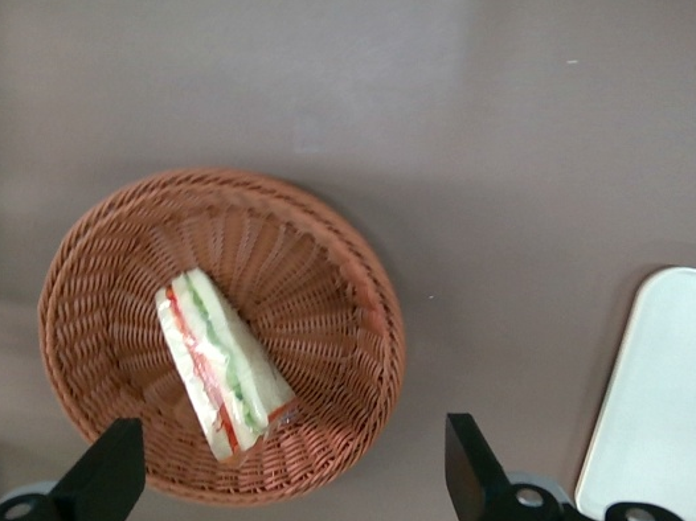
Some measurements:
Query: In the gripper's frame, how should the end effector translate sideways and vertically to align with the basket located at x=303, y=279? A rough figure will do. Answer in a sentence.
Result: It's 8 millimeters to the left and 32 millimeters down in the gripper's frame.
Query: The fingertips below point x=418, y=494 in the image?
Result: No.
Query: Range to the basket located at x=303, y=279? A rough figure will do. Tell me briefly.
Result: The depth of the basket is 441 millimeters.
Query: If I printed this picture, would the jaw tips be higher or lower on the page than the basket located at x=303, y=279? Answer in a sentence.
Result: The jaw tips are lower in the picture.
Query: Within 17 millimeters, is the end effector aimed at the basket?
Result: no
